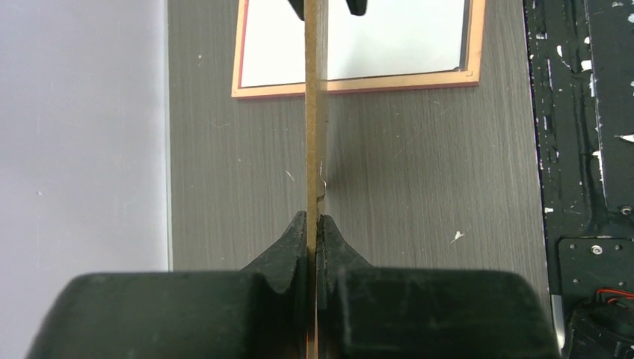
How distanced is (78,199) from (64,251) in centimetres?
9.6

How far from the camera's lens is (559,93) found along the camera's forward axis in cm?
39.3

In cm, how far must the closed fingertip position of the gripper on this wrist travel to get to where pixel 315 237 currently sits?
4.4

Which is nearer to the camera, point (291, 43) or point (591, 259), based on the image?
point (591, 259)

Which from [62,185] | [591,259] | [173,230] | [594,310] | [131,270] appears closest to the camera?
[594,310]

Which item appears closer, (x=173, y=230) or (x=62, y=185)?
(x=62, y=185)

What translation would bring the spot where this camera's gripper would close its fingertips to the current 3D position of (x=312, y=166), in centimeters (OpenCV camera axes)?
(0.1, -2.3, -4.5)

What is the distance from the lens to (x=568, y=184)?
38.6 centimetres

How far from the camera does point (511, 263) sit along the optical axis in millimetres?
413

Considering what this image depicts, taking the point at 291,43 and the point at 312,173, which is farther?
the point at 291,43

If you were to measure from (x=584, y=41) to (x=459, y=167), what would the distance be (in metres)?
0.203

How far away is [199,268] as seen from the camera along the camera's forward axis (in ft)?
2.258

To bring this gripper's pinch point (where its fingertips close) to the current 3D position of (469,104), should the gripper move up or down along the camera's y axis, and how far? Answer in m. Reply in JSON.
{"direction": "up", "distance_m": 0.125}

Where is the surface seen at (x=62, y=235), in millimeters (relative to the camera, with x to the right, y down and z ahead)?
(-457, 98, 575)

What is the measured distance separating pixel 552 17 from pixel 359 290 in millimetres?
515

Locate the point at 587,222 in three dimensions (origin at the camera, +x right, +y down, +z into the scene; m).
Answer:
(0.319, 0.048, 0.376)

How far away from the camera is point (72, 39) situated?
60.6cm

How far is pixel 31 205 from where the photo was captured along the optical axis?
53.9 centimetres

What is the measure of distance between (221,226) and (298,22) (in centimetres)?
42.0

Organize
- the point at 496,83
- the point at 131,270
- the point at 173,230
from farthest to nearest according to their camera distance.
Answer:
the point at 173,230, the point at 131,270, the point at 496,83

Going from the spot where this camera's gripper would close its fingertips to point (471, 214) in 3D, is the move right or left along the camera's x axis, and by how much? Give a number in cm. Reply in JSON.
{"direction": "right", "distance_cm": 21.3}

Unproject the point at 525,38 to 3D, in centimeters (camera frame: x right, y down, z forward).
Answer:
(27.3, -18.6, 41.6)

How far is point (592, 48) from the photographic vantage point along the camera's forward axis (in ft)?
1.238

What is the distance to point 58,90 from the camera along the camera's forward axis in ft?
1.911

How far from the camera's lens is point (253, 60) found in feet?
2.051

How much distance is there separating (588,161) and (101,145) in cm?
79.9

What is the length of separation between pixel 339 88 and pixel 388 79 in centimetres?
8.3
